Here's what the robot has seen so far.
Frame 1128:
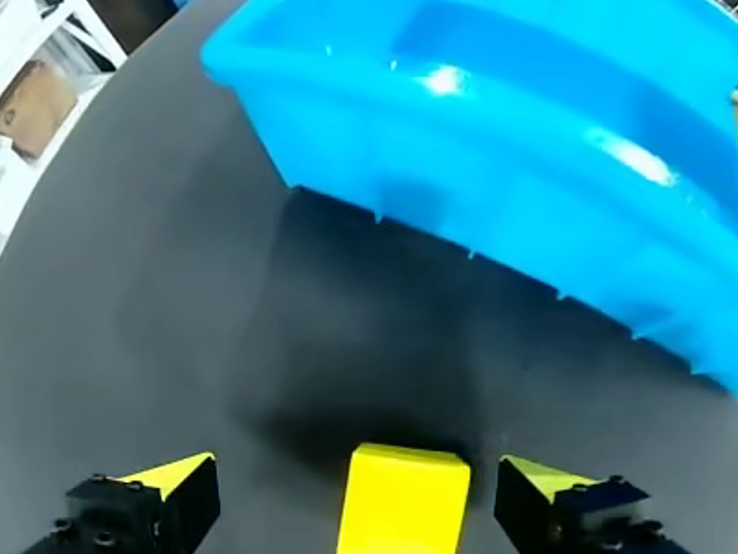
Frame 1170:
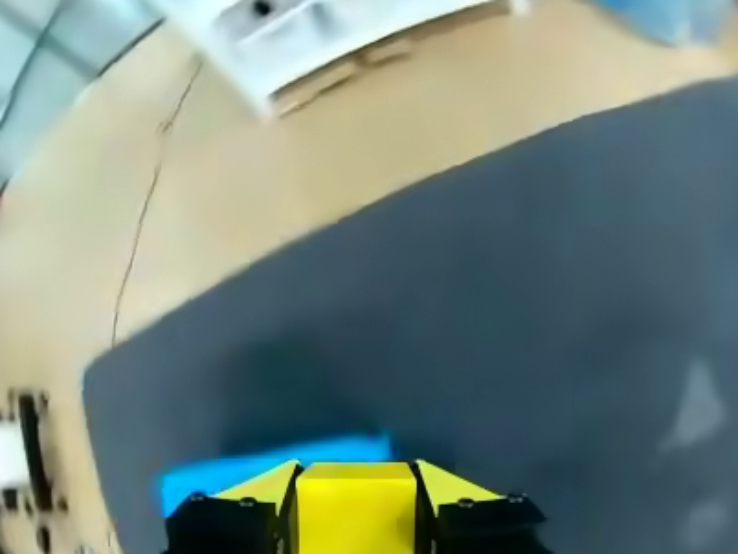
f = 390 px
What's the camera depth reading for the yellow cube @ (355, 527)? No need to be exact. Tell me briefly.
About 93 millimeters from the camera.
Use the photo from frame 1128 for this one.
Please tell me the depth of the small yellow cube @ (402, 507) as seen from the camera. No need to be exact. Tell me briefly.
Looks like 83 millimeters.
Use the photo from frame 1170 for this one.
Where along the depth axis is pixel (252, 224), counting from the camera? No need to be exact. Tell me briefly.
It's roughly 1243 millimeters from the lens.
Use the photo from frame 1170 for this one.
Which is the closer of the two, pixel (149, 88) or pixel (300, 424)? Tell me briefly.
Pixel (300, 424) is closest.
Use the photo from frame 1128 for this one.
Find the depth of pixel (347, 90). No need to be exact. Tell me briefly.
75 millimeters from the camera.
